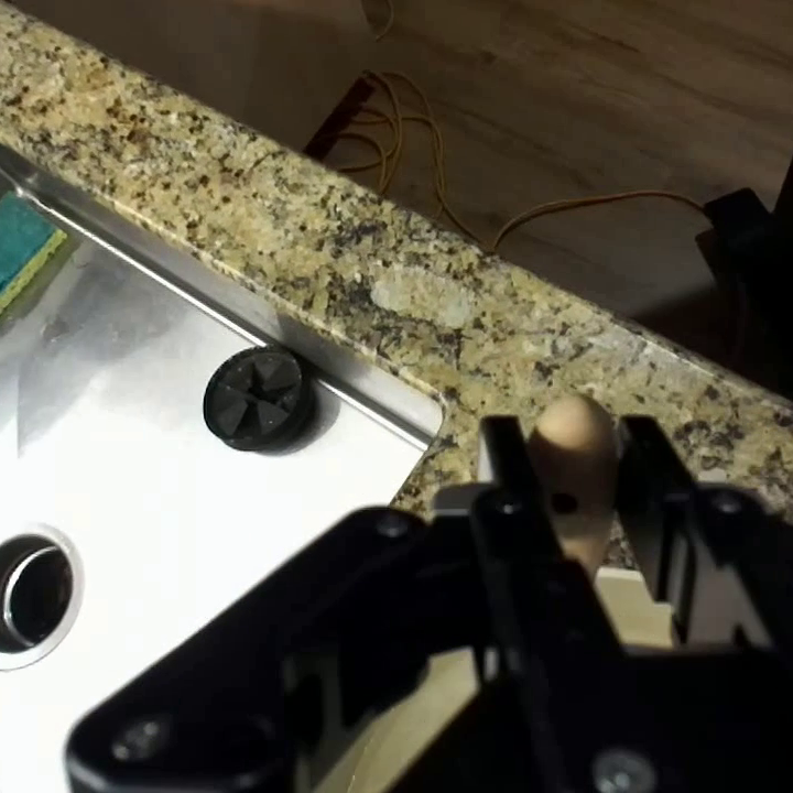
Width of the round black slotted disc please.

around 8.5 centimeters

